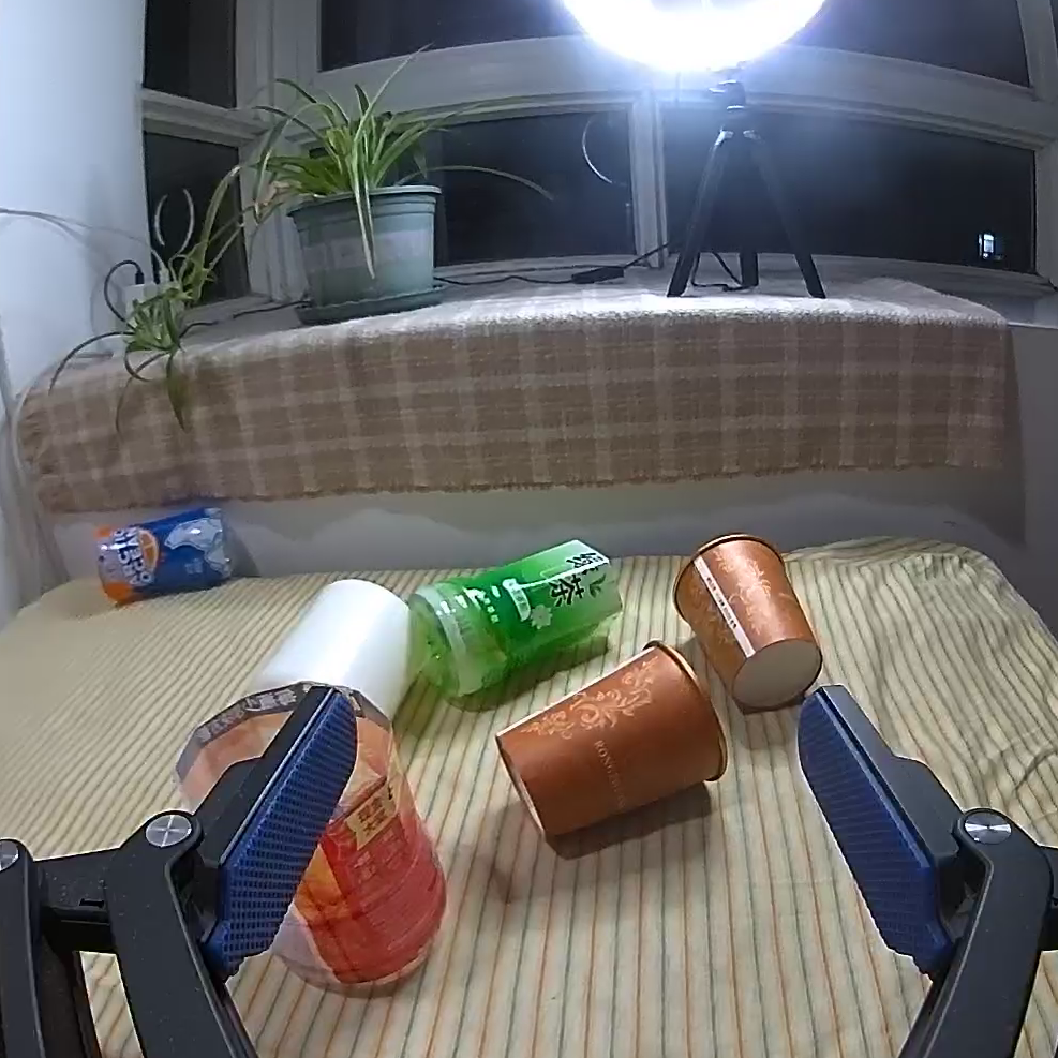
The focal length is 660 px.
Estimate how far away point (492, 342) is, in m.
0.464
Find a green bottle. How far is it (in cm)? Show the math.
Position in the image: (480, 628)
Edges: (501, 567), (530, 663)
Apparent size = sqrt((530 - 501)**2 + (663 - 567)**2) = 100 px
Real size ~ 5.7 cm
Distance from the camera = focal length * real size / apparent size = 660 * 5.7 / 100 = 37.6 cm
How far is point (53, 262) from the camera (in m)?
0.524
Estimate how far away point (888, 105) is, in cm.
100.1
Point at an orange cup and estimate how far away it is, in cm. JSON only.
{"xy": [641, 734], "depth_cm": 25.7}
